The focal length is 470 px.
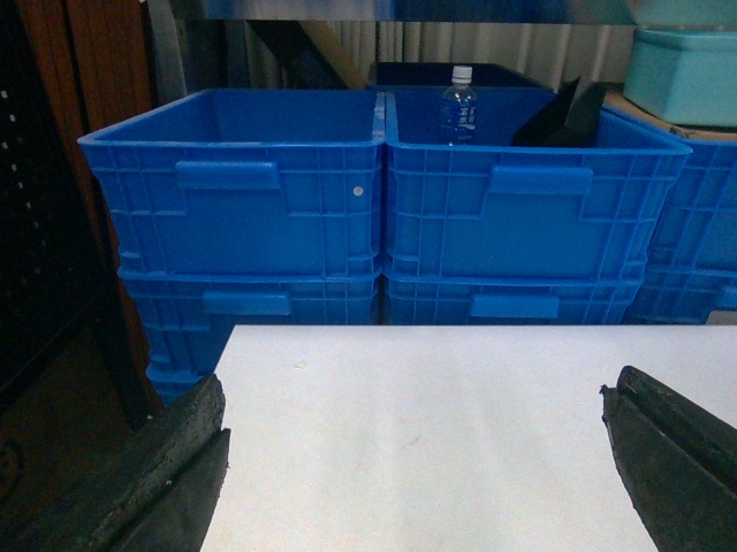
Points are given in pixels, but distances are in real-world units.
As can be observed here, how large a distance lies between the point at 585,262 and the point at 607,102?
1.148ft

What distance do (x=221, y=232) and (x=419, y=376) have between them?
26.4 centimetres

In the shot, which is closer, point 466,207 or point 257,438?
point 257,438

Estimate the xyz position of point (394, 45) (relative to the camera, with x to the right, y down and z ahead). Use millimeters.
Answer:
(59, -964, 1843)

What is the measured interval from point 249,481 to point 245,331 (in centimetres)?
20.6

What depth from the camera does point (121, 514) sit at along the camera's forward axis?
7.1cm

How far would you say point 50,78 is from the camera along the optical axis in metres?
0.785

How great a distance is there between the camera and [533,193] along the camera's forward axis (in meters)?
0.478

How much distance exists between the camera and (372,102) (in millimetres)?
816

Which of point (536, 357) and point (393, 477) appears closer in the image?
point (393, 477)

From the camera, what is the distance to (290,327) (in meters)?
0.549

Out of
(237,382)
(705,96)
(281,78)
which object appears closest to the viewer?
(237,382)

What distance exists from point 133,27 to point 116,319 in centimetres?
57.9

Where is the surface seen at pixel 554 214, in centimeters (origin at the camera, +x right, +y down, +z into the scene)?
(19.0, -7.9, 50.6)

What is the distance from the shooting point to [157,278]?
20.97 inches

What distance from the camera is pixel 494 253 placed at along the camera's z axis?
1.750 feet

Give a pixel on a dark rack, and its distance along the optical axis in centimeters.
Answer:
[46,230], 81.9 centimeters

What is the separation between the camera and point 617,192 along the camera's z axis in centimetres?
49.2
